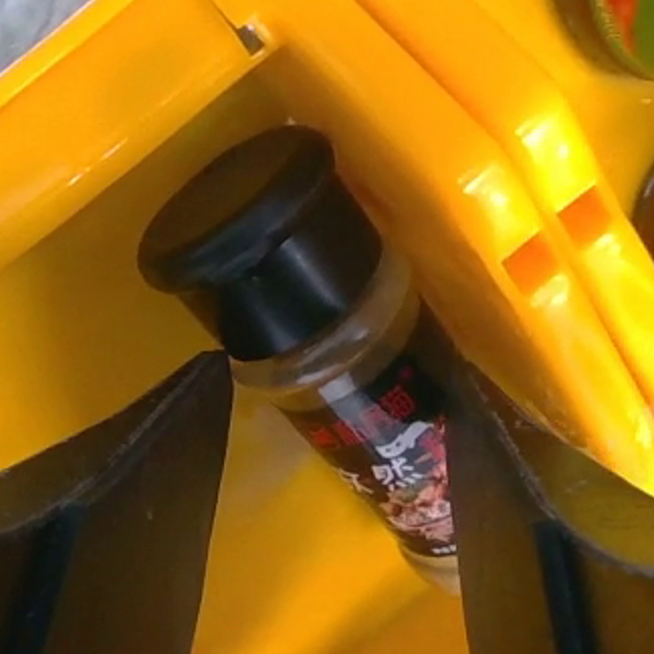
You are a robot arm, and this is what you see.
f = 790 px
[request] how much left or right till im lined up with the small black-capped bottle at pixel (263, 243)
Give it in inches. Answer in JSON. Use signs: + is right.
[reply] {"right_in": -0.4}
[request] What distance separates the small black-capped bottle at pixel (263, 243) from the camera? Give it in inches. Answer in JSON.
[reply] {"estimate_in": 4.6}
